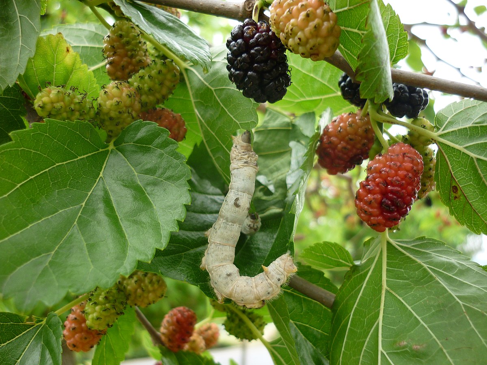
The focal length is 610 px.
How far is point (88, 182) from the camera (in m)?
0.189
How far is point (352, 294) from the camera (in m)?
0.211
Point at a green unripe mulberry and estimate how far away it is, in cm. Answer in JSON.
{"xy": [63, 104], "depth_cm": 19.3}
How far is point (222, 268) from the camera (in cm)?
20.7
